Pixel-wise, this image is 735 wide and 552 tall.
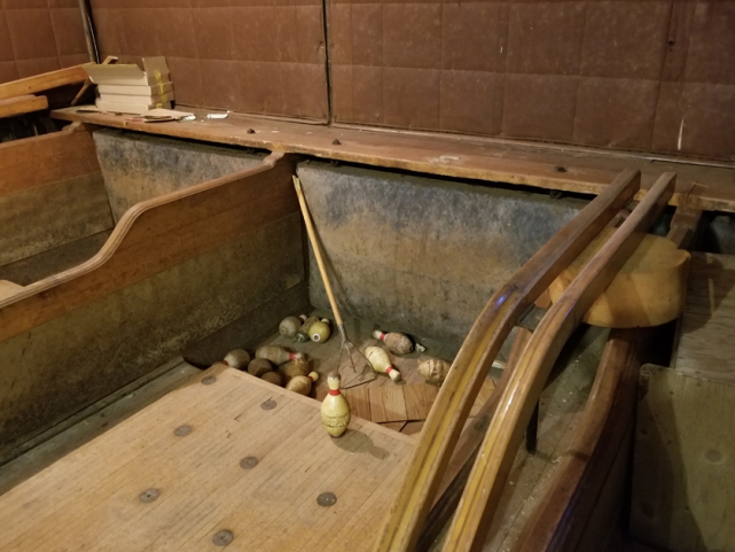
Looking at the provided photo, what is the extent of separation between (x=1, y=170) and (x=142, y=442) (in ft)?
7.01

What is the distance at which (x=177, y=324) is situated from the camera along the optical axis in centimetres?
263

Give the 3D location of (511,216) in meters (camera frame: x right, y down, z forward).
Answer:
(0.60, -0.25, 2.44)

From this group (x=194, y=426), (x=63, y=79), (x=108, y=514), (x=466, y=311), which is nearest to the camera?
(x=108, y=514)

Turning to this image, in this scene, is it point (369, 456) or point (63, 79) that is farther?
point (63, 79)

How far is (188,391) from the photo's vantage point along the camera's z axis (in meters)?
2.46

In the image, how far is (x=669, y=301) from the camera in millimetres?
1475

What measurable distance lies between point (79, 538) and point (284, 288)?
5.31 feet

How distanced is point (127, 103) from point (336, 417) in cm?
281

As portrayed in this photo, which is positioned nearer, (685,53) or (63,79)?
(685,53)

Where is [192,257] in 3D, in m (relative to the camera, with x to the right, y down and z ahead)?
(-0.78, -0.08, 2.60)

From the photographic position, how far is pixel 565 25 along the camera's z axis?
8.14 feet

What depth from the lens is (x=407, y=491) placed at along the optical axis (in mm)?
1040

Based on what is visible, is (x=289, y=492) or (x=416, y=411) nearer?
(x=289, y=492)

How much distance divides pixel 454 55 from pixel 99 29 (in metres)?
2.82

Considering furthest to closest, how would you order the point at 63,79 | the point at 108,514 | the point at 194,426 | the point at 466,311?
1. the point at 63,79
2. the point at 466,311
3. the point at 194,426
4. the point at 108,514

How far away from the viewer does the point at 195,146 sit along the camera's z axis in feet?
11.2

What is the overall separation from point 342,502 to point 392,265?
1.25 meters

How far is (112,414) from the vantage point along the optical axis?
7.70 feet

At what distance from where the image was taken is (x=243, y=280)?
2900mm

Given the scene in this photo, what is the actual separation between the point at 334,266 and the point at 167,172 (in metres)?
1.25

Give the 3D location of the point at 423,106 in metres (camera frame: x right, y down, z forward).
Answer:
(0.29, -0.87, 3.01)

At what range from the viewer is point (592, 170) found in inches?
91.3
